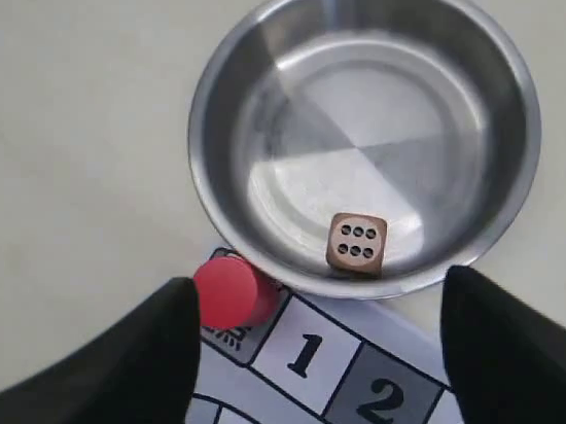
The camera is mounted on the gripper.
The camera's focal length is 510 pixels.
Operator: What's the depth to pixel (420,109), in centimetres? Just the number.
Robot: 29.6
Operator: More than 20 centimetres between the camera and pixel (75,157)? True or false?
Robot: true
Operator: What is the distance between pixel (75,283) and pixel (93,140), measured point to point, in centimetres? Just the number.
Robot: 8.9
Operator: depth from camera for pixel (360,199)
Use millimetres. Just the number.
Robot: 291
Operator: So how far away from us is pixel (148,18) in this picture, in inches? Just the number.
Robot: 13.3
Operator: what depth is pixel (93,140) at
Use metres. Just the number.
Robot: 0.325
